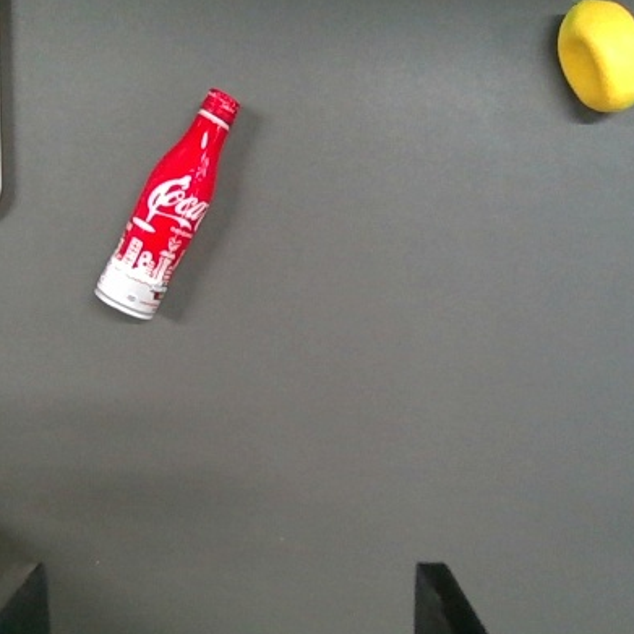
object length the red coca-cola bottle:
0.19 m
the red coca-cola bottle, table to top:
0.04 m
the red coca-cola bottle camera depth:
0.49 m
